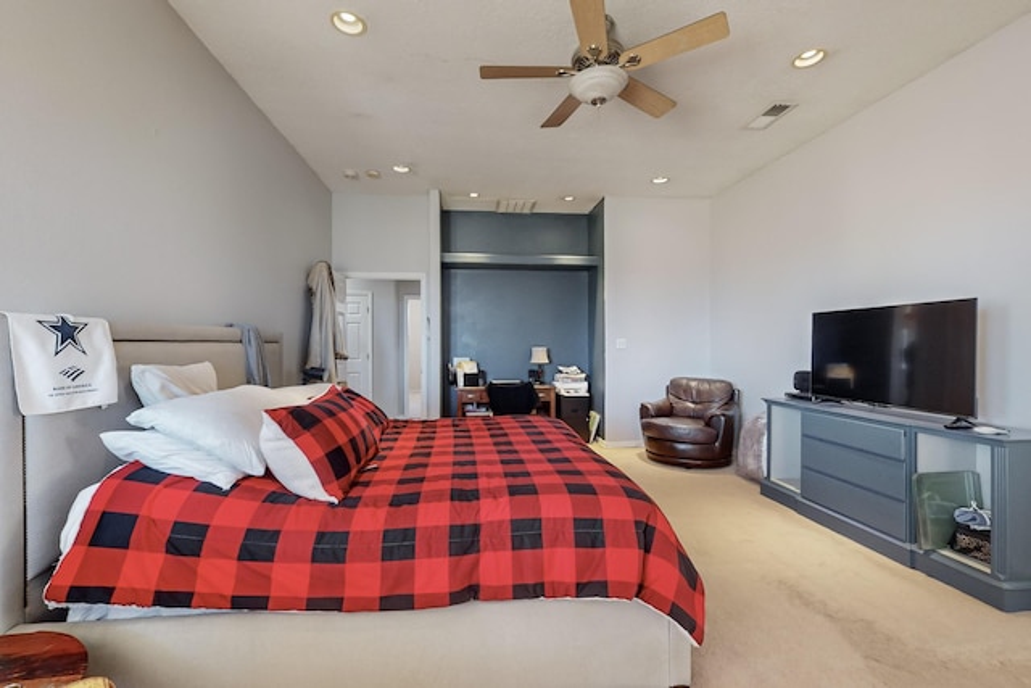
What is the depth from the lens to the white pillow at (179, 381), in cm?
169.7
